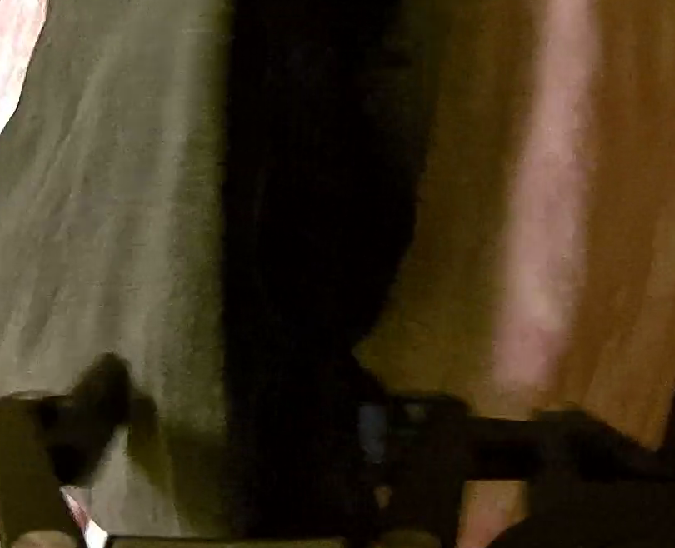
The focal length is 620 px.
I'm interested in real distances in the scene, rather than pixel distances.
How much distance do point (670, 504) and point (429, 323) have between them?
0.09 m

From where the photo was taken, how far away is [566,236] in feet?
0.52

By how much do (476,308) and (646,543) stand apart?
97 mm

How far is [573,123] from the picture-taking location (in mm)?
158

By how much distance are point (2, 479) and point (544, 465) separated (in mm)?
75

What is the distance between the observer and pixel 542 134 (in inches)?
6.21

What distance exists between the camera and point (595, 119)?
162mm

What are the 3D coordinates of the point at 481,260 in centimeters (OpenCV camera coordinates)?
(3.7, -0.3, 15.7)

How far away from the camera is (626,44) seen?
0.588 feet

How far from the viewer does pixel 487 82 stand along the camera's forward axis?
6.30 inches

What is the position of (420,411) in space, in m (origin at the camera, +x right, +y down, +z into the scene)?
(0.014, 0.023, 0.103)

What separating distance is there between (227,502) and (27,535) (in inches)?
2.41

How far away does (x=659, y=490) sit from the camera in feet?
0.24

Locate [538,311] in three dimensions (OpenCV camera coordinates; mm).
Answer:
(52, 10, 155)

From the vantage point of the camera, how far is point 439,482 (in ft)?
0.26

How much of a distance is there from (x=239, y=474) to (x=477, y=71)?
0.12 meters

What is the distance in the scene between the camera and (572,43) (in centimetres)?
15.8
